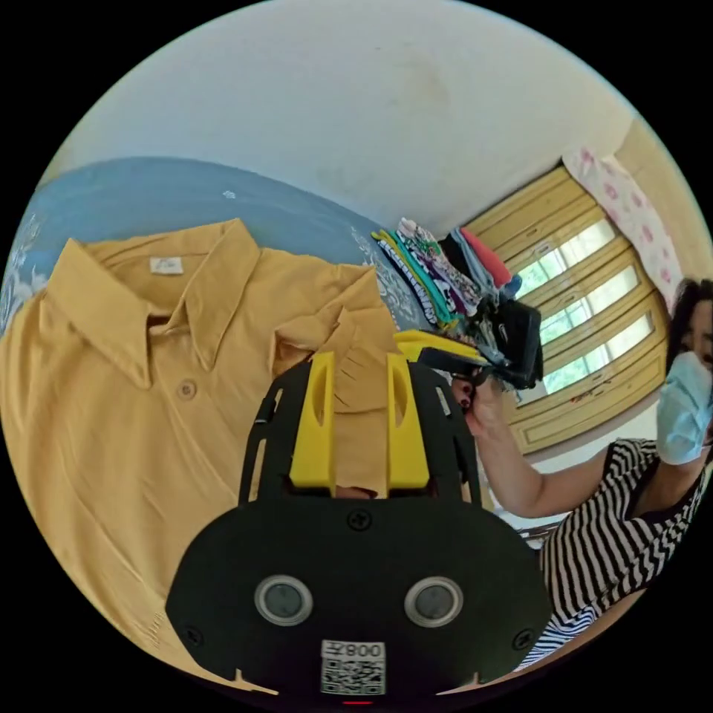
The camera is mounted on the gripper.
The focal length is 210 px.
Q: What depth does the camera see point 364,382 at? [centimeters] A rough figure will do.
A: 31
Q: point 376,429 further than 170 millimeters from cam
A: Yes.
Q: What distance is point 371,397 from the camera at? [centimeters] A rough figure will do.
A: 31
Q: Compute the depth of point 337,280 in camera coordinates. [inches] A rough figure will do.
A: 14
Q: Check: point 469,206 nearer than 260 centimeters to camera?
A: Yes.
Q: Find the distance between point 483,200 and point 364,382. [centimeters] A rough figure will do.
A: 162
